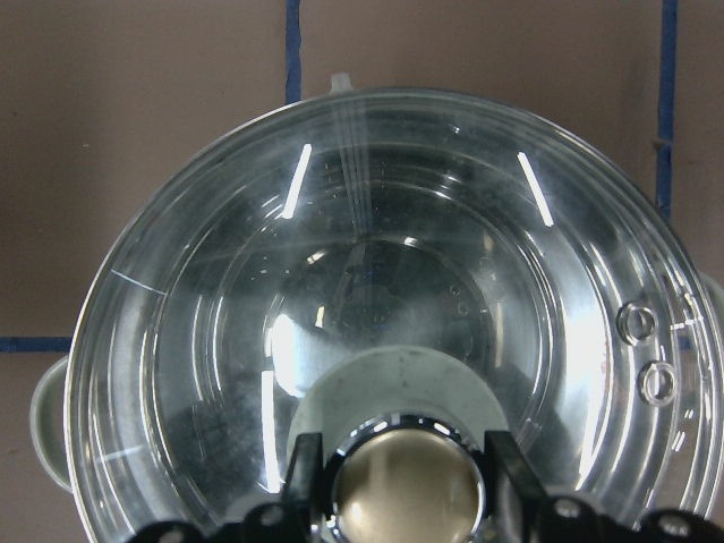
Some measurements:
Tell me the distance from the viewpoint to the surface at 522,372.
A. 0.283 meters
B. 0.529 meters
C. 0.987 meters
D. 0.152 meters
A
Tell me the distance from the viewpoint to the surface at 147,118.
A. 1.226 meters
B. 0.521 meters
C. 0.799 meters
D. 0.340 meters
D
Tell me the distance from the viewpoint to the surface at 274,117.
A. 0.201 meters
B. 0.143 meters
A
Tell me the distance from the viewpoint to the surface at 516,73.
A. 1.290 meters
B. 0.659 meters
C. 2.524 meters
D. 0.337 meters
D
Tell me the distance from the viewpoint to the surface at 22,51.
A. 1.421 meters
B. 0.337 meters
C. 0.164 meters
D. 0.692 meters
B
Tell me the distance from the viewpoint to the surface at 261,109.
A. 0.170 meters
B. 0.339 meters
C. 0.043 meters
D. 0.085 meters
B
